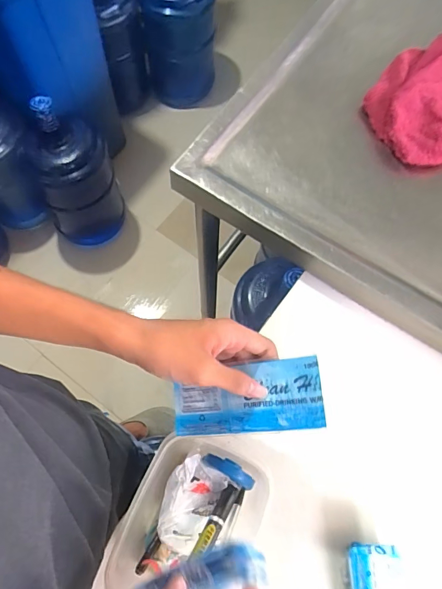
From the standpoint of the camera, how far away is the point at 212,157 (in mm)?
541

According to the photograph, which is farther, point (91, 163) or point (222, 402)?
point (91, 163)

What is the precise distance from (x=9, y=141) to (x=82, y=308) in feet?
3.528

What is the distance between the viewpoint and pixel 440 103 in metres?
0.546

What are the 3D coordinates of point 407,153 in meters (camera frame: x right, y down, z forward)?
(0.222, -0.165, 0.536)

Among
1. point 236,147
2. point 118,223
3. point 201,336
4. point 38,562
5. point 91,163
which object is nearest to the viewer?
point 38,562

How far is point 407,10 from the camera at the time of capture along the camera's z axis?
647mm

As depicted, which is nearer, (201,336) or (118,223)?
(201,336)

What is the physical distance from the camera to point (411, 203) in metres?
0.525

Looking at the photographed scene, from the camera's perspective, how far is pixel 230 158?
54.8 centimetres

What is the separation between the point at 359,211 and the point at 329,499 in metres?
0.337

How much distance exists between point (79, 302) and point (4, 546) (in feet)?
0.596

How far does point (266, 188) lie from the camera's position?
1.770 ft

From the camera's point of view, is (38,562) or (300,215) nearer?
(38,562)

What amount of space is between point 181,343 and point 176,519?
0.200m

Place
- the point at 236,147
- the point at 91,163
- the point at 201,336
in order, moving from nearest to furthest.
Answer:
the point at 201,336 < the point at 236,147 < the point at 91,163

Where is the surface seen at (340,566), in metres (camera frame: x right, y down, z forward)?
(0.122, 0.278, 0.393)

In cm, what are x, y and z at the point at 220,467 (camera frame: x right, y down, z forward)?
(-0.1, 17.1, 38.4)

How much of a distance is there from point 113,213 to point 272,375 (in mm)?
1194

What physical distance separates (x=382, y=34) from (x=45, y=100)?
2.646 ft

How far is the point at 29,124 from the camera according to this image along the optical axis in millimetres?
1264

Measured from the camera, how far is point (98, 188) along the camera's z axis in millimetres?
1197

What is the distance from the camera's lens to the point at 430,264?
49.2 centimetres
